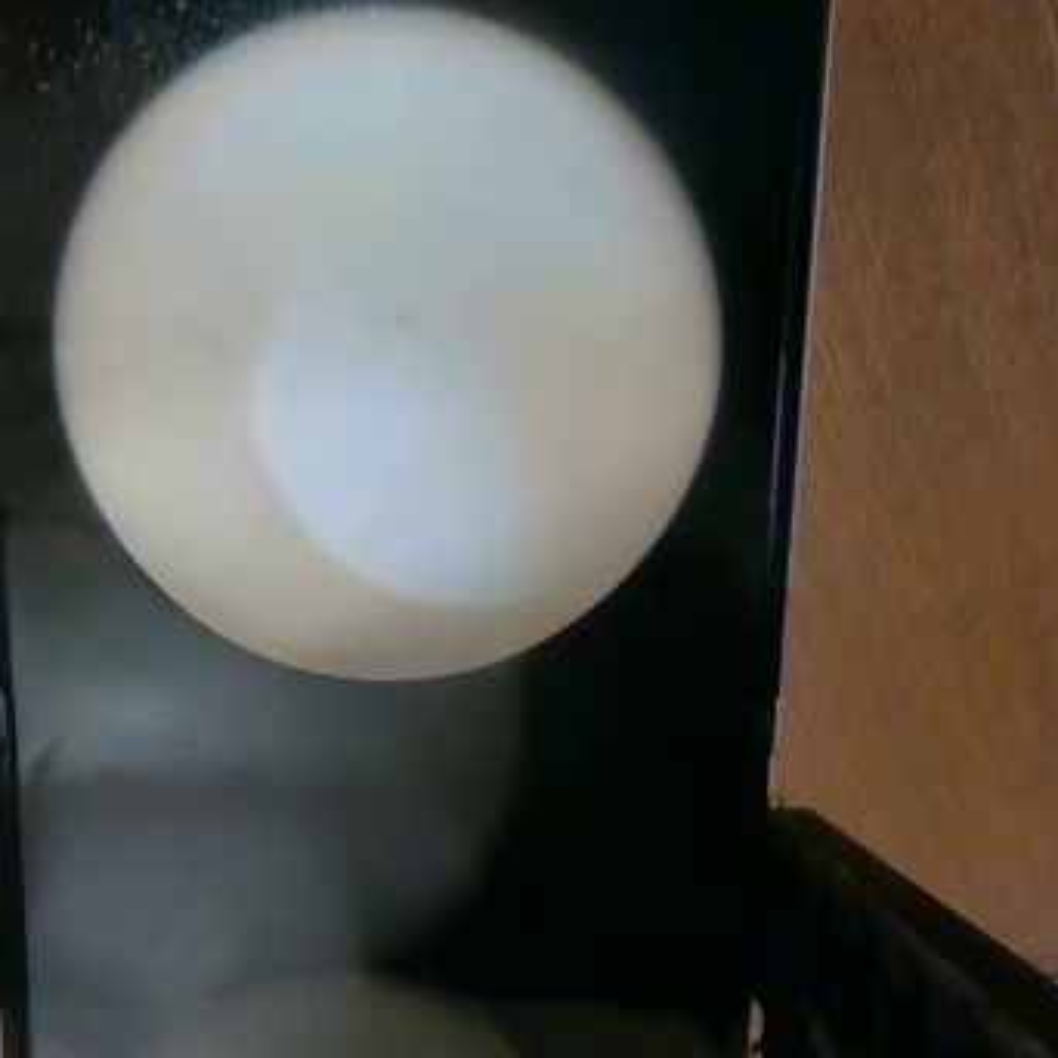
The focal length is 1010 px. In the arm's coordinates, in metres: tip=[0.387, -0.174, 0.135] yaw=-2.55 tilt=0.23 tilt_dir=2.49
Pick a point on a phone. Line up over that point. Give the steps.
Phone: pixel (447, 846)
Spot straight below the gripper: (387, 858)
Error right in the picture ≈ 0.005 m
Error up in the picture ≈ 0.004 m
Picture right, in the arm's axes = (cos(yaw), sin(yaw)) = (cos(-2.55), sin(-2.55)) = (-0.830, -0.558)
Picture up, in the arm's axes = (-sin(yaw), cos(yaw)) = (0.558, -0.830)
Move = error right × picture right + error up × picture up = 0.005 × (-0.830, -0.558) + 0.004 × (0.558, -0.830) = (-0.002, -0.006) m
Target = tip + move = (0.387, -0.174) + (-0.002, -0.006) = (0.385, -0.180) m
Distance to move = √((-0.002)² + (-0.006)²) = 0.006 m
Lined up to begin with (within 0.02 m)? 0.006 < 0.02, so yes
